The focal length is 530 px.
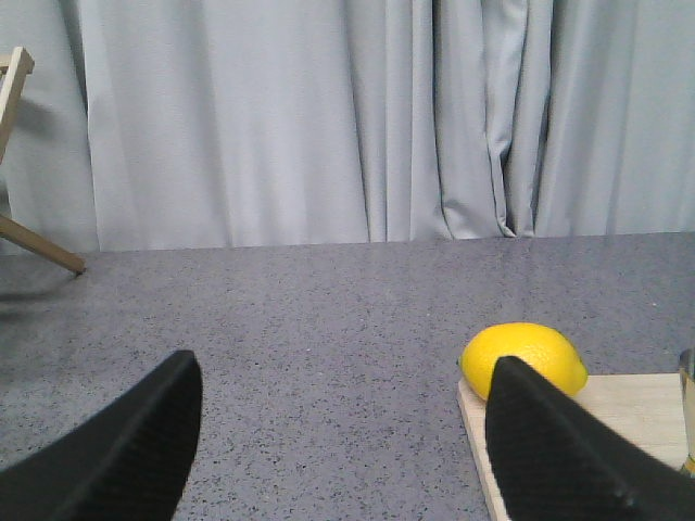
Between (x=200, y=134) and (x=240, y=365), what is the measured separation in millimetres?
330

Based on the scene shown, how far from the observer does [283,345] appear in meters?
0.535

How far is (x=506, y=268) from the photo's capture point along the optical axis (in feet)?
2.205

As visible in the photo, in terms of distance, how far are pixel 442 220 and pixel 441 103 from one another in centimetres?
16.3

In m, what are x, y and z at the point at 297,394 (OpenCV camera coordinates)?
(-0.045, 0.136, 0.469)

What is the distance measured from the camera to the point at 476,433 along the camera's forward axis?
397 mm

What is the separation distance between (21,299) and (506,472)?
26.65 inches

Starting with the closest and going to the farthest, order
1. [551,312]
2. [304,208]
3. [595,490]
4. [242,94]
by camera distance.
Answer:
[595,490] < [551,312] < [242,94] < [304,208]

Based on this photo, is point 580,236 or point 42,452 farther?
point 580,236

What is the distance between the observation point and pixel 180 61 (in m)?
0.656

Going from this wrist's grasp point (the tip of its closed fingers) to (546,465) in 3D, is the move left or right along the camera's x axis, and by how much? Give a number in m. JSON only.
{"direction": "right", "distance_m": 0.033}

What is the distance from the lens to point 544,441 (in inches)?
3.52

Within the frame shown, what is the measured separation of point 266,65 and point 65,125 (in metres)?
0.264

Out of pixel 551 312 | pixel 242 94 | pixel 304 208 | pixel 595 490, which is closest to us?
pixel 595 490

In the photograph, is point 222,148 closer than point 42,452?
No

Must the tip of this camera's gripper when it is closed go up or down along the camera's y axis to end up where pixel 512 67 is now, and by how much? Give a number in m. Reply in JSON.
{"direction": "up", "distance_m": 0.236}

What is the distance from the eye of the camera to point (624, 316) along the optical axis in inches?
22.37

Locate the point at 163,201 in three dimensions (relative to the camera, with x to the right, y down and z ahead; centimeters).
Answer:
(-24.8, -5.0, 72.3)

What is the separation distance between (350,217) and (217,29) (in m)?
0.290

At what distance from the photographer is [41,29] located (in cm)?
63.4

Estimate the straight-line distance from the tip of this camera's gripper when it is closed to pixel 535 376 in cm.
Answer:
3.9

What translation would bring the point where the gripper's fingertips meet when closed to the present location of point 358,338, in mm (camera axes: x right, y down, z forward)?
(11, 68, 427)

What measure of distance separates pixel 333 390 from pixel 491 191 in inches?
14.64

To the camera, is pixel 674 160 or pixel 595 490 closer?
pixel 595 490

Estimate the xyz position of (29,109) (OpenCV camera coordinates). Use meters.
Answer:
(-0.392, -0.160, 0.666)

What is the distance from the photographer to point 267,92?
68.4 centimetres

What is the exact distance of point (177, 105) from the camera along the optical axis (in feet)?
2.215
